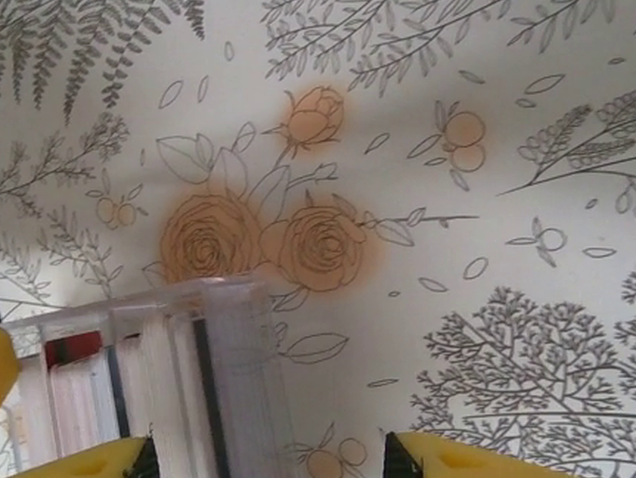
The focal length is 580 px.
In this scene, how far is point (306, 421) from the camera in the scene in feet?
0.585

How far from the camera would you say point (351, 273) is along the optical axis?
17.3cm

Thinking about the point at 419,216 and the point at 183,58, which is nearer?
the point at 419,216

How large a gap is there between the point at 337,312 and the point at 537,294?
0.182ft

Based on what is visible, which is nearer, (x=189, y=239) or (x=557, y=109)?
(x=557, y=109)

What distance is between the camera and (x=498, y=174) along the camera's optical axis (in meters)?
0.157

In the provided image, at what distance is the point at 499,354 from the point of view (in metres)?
0.157

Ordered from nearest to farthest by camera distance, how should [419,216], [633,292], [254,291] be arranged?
[633,292]
[419,216]
[254,291]

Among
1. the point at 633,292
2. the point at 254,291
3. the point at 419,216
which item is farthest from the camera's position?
the point at 254,291

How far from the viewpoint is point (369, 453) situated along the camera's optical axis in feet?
0.560

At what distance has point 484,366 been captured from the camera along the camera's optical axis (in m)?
0.158

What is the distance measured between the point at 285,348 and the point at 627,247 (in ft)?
0.321

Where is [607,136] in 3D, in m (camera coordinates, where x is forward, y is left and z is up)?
(0.147, -0.071, 0.025)

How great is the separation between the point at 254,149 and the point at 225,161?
0.012 m

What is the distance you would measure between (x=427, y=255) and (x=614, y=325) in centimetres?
4.8

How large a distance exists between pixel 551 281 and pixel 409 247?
1.47 inches

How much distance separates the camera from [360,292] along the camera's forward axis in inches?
6.76

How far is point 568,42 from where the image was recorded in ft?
0.494

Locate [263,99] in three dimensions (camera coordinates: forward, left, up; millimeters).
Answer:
(184, 18, 45)

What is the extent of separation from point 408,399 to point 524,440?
0.031m

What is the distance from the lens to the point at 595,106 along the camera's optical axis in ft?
0.486

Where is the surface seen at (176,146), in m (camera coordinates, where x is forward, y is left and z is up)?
(0.197, 0.049, 0.032)

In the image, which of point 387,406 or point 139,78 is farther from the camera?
point 139,78
